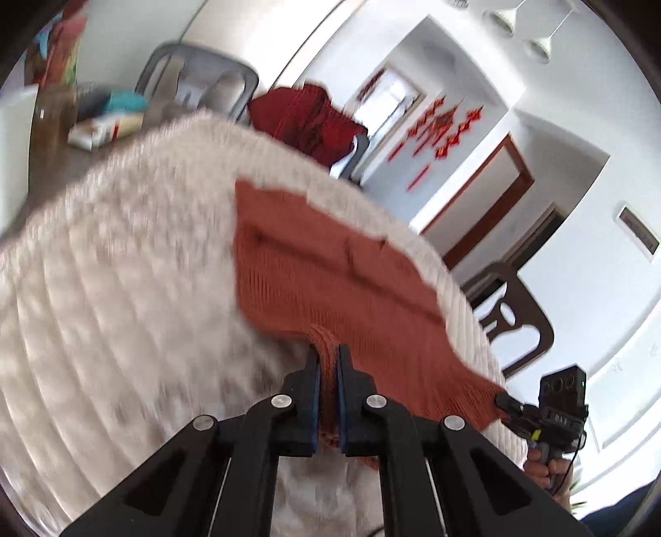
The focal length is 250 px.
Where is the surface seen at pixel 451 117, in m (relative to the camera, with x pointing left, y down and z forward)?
(-1.425, -1.884, 2.186)

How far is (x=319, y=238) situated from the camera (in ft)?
1.080

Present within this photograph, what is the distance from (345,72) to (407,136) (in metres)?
1.791

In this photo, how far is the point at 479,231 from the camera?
2668mm

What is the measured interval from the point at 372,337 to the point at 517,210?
315.5cm

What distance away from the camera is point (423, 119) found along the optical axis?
2.642 metres

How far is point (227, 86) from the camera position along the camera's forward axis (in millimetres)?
621

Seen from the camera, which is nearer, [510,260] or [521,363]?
[521,363]

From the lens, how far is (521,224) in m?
2.250

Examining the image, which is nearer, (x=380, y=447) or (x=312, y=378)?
(x=380, y=447)

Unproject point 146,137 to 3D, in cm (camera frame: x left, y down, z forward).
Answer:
(24.6, -19.8, 23.9)

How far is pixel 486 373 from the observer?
0.390 m

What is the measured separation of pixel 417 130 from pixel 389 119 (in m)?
0.659

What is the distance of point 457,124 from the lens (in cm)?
209.0

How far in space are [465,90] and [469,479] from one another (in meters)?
3.408

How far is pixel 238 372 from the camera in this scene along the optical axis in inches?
5.61

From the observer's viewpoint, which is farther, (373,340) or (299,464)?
(373,340)

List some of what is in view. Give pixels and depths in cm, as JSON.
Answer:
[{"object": "doorway", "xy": [393, 98], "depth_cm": 287.6}, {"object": "quilted cover", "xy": [123, 298], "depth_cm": 12.0}, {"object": "rust sweater", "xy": [330, 289], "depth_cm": 27.6}]
